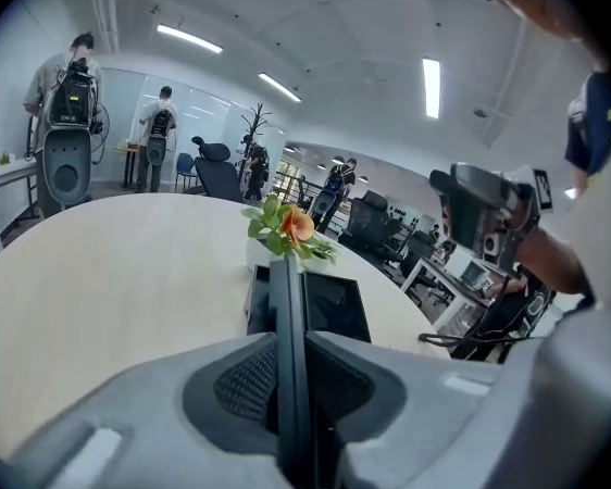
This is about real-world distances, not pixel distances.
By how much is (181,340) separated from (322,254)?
304mm

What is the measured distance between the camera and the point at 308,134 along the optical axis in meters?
4.776

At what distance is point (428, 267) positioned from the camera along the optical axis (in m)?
1.531

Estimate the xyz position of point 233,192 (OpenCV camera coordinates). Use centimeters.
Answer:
(-51.7, -38.1, 110.0)

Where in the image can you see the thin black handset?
[289, 316]

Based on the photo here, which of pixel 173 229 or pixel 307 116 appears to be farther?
pixel 307 116

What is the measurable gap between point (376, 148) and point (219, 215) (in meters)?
4.644

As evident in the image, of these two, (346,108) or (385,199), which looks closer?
(385,199)

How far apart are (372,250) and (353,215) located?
0.505m

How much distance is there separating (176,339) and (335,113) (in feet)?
19.159

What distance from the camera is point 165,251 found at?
9.74 inches

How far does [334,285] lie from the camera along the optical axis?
0.180 meters

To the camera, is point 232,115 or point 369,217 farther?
point 232,115

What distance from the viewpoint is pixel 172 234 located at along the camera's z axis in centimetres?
30.3

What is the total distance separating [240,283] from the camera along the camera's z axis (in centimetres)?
26.8

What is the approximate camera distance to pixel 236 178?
1.204 metres

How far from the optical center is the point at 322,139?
4.577 meters

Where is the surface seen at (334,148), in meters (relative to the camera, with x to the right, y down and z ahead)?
(0.869, -2.821, 4.474)
